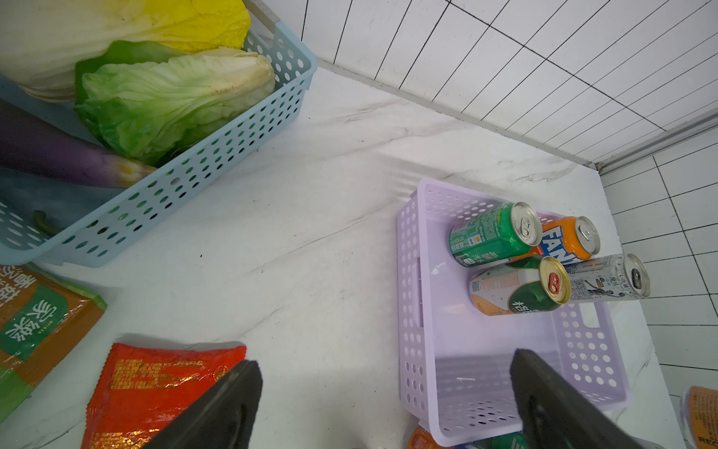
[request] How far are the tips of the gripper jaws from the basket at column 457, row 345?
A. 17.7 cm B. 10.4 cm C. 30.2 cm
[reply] C
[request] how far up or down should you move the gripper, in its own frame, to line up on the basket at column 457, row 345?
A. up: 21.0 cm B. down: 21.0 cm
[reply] B
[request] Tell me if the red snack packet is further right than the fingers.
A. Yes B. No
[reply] B
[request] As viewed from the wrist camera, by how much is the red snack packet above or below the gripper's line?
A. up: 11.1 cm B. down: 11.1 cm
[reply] B
